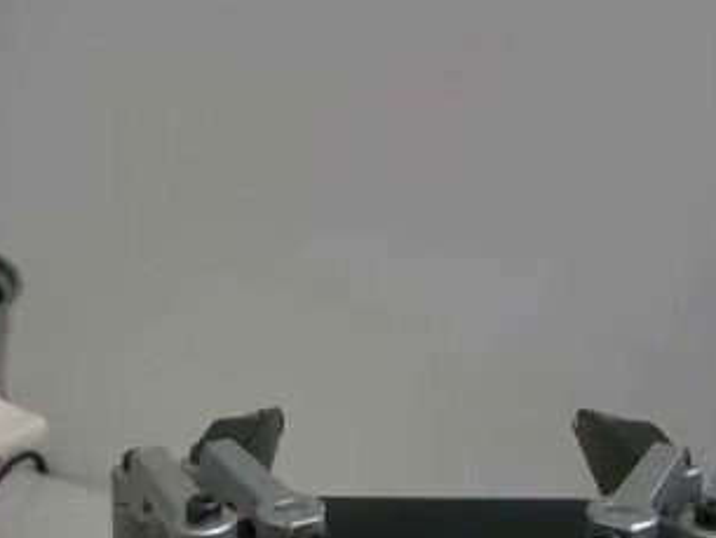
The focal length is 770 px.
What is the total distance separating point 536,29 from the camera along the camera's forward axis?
48.4 cm

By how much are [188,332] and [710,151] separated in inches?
15.21

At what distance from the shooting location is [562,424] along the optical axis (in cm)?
51.8

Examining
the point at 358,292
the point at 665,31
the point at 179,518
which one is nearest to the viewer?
the point at 179,518

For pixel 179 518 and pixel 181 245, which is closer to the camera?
pixel 179 518

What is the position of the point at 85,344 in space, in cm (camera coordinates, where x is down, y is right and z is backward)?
(5.8, -21.3, -61.6)

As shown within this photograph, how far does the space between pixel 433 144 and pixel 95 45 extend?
0.886 ft

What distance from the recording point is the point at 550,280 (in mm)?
504

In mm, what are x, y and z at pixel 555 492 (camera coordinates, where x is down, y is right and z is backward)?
(153, 136, -528)

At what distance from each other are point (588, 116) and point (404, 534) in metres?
0.38

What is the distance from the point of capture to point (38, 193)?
2.004 feet

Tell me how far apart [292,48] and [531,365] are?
0.28 m

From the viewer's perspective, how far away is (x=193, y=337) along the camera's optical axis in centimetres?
58.8

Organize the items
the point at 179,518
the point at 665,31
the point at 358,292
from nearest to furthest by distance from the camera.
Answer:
the point at 179,518, the point at 665,31, the point at 358,292

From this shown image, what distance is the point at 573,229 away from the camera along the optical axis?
0.49 meters

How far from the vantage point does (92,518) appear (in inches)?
22.97

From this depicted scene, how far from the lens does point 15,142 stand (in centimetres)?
61.0

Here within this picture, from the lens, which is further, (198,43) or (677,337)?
(198,43)

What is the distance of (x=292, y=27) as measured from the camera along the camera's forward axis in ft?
1.76

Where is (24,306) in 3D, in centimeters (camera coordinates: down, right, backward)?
(3.0, -26.5, -62.7)

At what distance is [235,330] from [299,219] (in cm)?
9.7

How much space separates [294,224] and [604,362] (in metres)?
0.23

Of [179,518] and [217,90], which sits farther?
[217,90]
